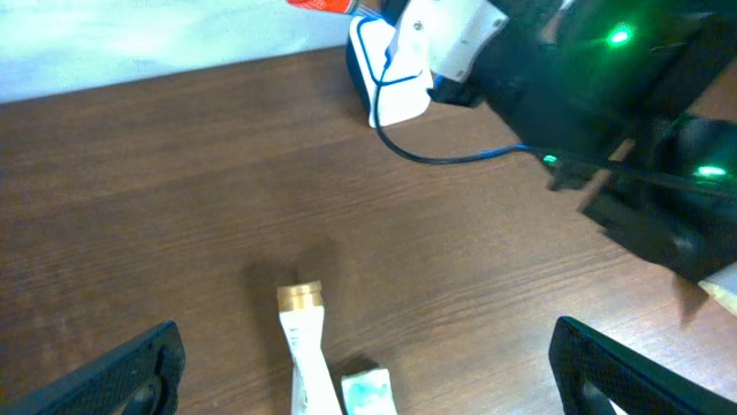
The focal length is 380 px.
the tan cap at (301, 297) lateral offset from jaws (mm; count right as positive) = -72
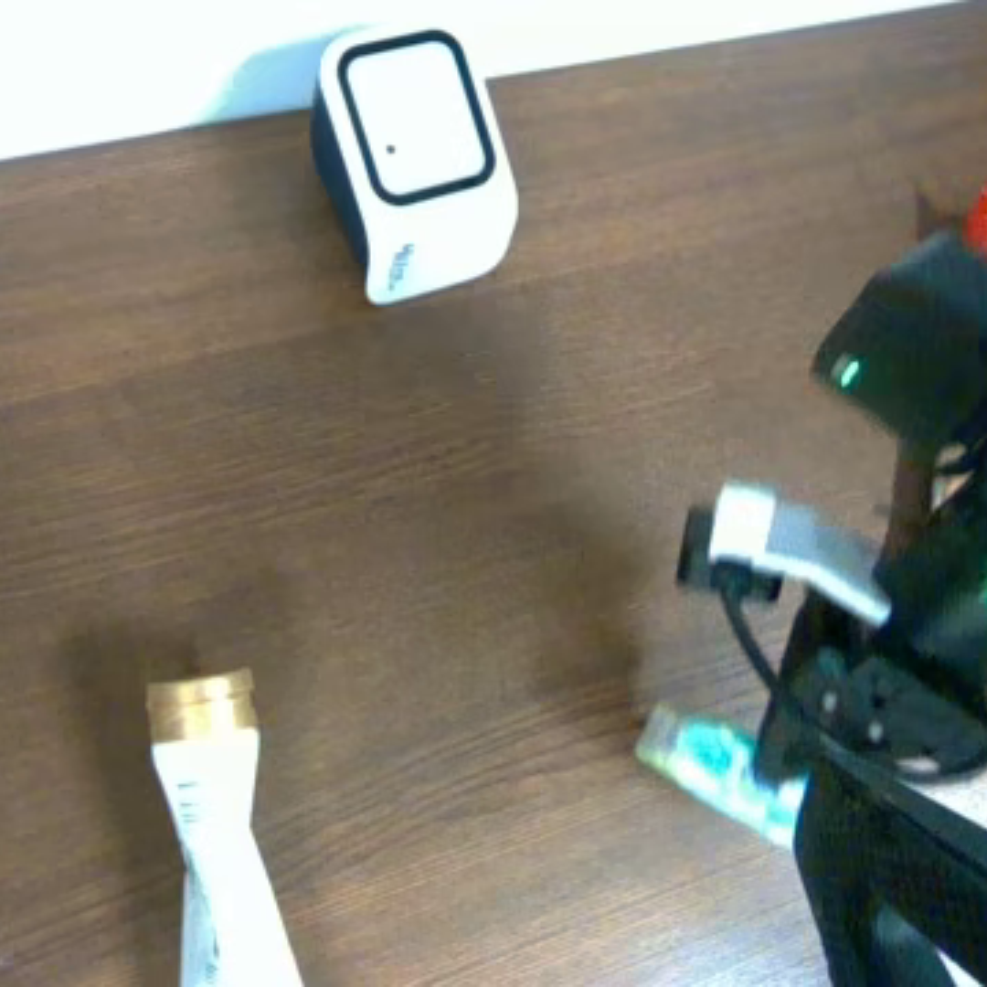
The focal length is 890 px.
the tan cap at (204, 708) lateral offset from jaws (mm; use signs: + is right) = -72
